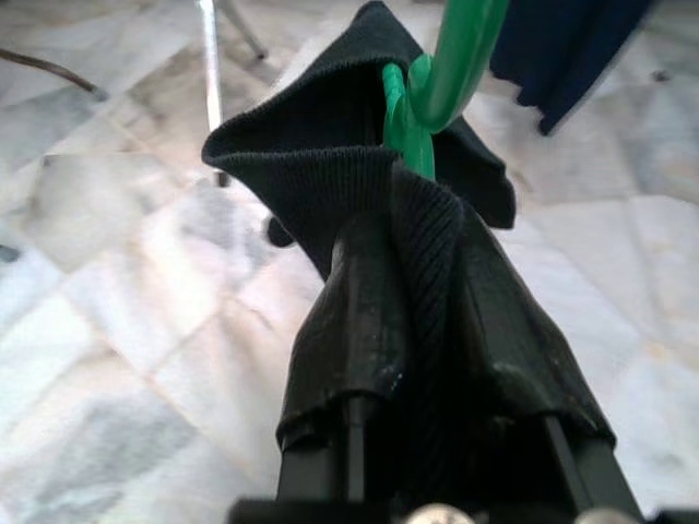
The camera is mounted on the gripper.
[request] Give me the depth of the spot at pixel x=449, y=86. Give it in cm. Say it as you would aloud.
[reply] Seven centimetres
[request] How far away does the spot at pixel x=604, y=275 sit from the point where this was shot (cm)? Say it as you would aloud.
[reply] Eighty-six centimetres
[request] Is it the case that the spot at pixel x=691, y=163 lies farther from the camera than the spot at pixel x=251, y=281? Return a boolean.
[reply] True
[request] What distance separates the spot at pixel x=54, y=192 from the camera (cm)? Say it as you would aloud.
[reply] Ninety-four centimetres
